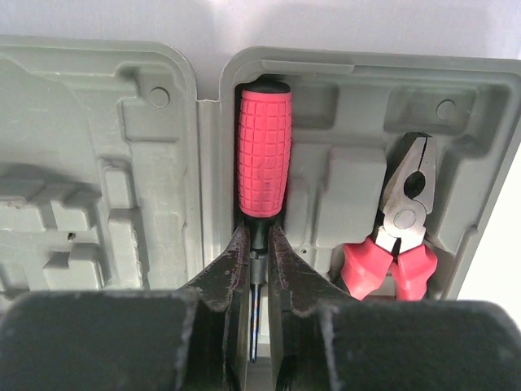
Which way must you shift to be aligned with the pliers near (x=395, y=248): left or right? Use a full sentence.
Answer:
Horizontally, the pliers near (x=395, y=248) is offset from the gripper to the right.
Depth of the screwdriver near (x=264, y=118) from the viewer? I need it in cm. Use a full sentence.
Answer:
The range from the camera to the screwdriver near (x=264, y=118) is 12 cm.
